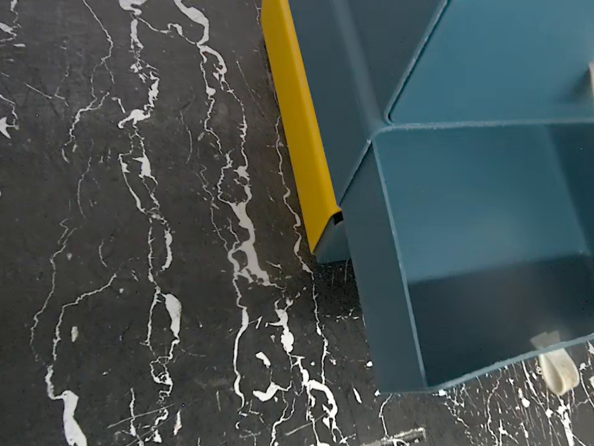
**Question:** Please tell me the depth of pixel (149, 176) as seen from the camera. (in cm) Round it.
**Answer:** Looks like 32cm.

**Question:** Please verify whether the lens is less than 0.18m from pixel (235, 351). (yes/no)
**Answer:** no

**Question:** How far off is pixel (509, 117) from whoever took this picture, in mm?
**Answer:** 183mm or so.

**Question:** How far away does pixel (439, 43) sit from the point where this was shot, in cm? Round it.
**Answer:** Estimated at 14cm.

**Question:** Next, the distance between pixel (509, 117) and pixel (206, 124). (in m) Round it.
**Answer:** ~0.23m

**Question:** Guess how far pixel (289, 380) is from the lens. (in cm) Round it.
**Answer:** It's 27cm away.

